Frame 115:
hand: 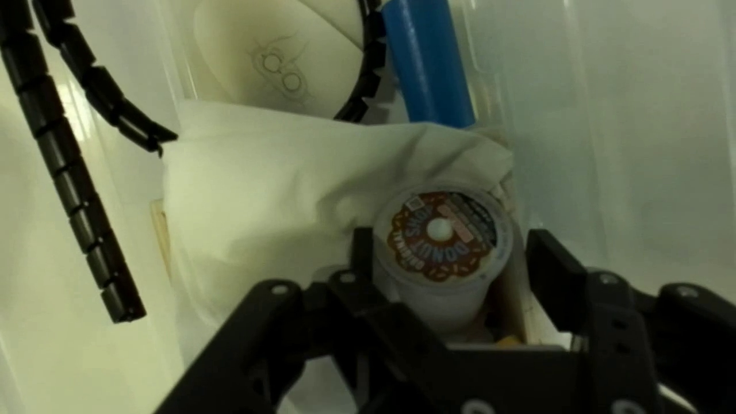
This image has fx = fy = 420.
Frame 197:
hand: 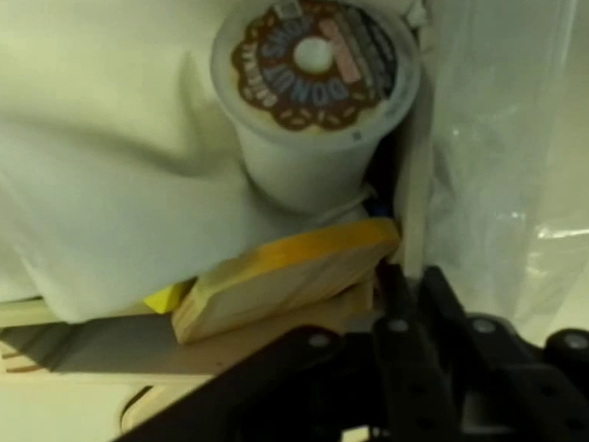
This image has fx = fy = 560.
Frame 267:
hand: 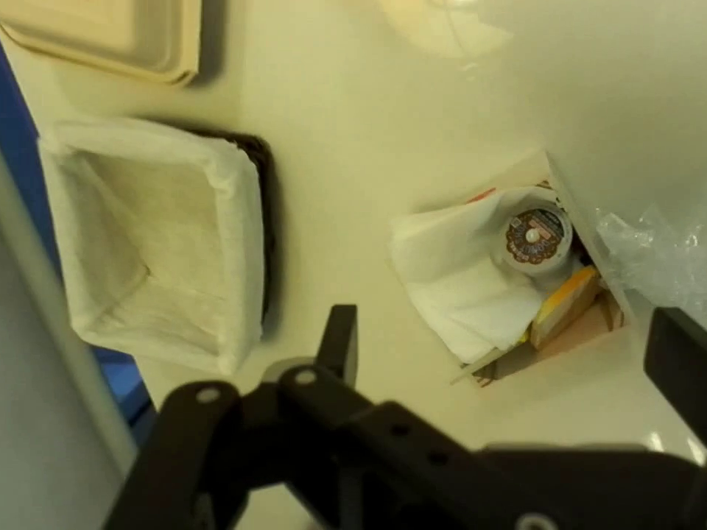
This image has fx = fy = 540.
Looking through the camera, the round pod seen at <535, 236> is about 35.5 cm away.
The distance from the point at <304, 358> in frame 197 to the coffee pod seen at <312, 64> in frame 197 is 7.8 cm.
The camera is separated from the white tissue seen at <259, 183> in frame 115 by 13.9 cm.
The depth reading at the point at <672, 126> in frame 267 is 35.8 cm.
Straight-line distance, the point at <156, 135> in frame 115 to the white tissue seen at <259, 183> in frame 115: 4.7 cm.
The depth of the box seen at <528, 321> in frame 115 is 15.8 cm.
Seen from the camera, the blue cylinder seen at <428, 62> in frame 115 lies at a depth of 18.3 cm.
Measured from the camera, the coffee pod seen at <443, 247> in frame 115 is 14.6 cm away.
